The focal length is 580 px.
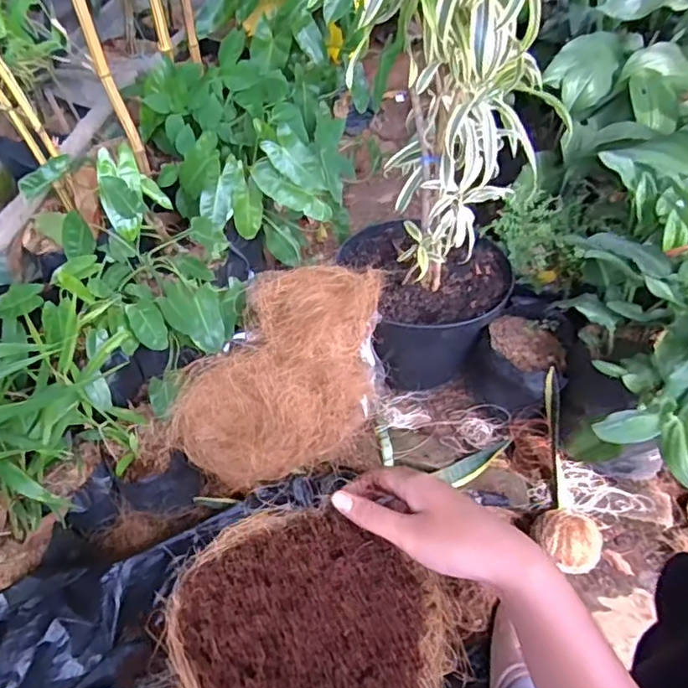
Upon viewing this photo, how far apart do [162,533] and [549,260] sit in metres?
0.79

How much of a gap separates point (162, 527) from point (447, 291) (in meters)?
0.58

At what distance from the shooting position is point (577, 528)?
0.83m

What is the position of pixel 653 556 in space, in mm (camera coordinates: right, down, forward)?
(455, 317, 894)

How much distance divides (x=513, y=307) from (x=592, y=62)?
0.54 m

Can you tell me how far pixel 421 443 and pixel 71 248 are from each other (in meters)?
0.61

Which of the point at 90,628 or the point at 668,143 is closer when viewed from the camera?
the point at 90,628

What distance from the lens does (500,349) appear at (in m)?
0.94

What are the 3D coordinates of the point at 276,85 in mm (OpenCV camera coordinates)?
(-123, -458, 1042)

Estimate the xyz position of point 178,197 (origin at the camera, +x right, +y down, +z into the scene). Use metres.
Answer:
(-0.290, -0.253, 0.989)

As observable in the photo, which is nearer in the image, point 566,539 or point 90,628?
point 90,628

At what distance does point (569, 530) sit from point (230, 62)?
36.27 inches

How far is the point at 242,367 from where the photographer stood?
77.2cm

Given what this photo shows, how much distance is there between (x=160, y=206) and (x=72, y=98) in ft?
1.99

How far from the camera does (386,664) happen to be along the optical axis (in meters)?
0.36

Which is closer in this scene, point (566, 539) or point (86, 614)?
point (86, 614)

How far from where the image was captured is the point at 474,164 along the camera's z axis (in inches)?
31.67

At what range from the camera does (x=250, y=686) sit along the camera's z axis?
1.119 feet

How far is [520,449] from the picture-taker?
3.133 ft

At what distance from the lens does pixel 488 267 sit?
99.5cm

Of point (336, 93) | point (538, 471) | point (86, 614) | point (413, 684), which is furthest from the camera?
point (336, 93)

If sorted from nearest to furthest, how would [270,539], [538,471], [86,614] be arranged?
[270,539] → [86,614] → [538,471]

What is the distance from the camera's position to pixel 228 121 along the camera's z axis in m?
1.04
